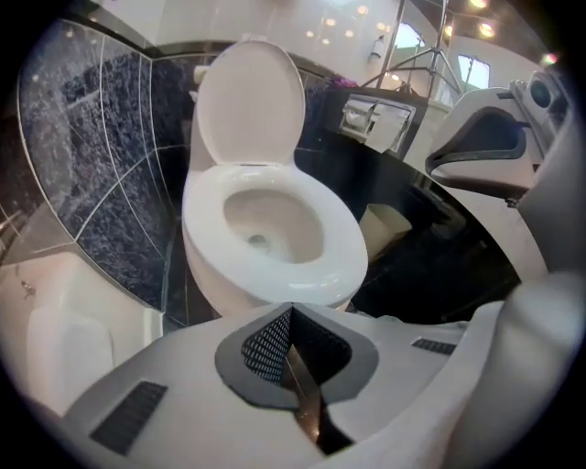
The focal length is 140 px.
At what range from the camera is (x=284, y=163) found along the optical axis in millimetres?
488

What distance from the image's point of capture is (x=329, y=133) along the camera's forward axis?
0.715 meters

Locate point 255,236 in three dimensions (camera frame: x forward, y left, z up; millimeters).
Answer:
(516, 133, -16)

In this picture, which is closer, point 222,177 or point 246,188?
point 222,177

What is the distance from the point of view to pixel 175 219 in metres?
0.709

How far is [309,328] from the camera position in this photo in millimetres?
82

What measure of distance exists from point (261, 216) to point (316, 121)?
2.069ft

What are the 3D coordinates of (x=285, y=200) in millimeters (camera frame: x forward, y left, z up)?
(437, 16, 104)

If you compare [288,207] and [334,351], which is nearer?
[334,351]

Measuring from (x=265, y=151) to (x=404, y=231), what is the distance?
0.718 metres

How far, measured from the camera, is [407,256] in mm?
646

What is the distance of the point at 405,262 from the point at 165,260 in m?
1.261

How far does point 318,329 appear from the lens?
2.95 inches

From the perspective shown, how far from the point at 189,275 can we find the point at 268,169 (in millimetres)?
595

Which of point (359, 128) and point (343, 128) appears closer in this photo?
point (359, 128)

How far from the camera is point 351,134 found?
1.618 feet

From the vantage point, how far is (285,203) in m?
0.442

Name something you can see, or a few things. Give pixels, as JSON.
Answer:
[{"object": "seat", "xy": [342, 252]}]
